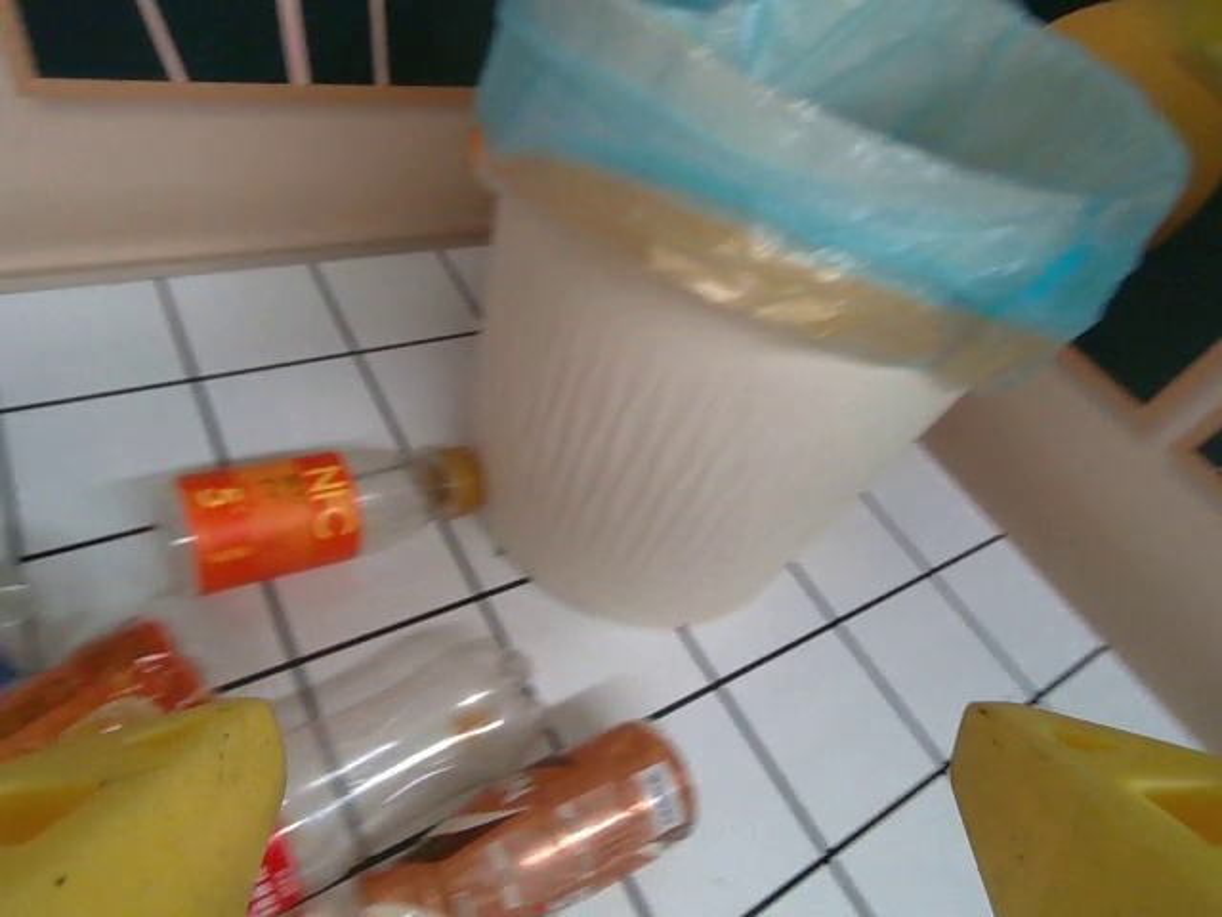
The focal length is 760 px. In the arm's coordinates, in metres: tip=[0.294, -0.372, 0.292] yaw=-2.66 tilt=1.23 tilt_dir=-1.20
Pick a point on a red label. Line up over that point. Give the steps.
Red label: at (277, 889)
Going straight down, the gripper lands: below the picture
Error right in the picture ≈ -0.051 m
Error up in the picture ≈ 0.031 m
Picture right, in the arm's axes = (cos(yaw), sin(yaw)) = (cos(-2.66), sin(-2.66)) = (-0.886, -0.463)
Picture up, in the arm's axes = (-sin(yaw), cos(yaw)) = (0.463, -0.886)
Move = error right × picture right + error up × picture up = -0.051 × (-0.886, -0.463) + 0.031 × (0.463, -0.886) = (0.060, -0.004) m
Target = tip + move = (0.294, -0.372) + (0.060, -0.004) = (0.354, -0.376) m
Distance to move = √(0.060² + (-0.004)²) = 0.060 m
Lined up to begin with (within 0.02 m)? 0.060 ≥ 0.02, so no
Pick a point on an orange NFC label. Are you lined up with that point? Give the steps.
Orange NFC label: at (270, 520)
Going straight down, the gripper lands: below the picture
Error right in the picture ≈ -0.097 m
Error up in the picture ≈ 0.179 m
Picture right, in the arm's axes = (cos(yaw), sin(yaw)) = (cos(-2.66), sin(-2.66)) = (-0.886, -0.463)
Picture up, in the arm's axes = (-sin(yaw), cos(yaw)) = (0.463, -0.886)
Move = error right × picture right + error up × picture up = -0.097 × (-0.886, -0.463) + 0.179 × (0.463, -0.886) = (0.169, -0.114) m
Target = tip + move = (0.294, -0.372) + (0.169, -0.114) = (0.463, -0.486) m
Distance to move = √(0.169² + (-0.114)²) = 0.204 m
Lined up (within 0.02 m)? 0.204 ≥ 0.02, so no
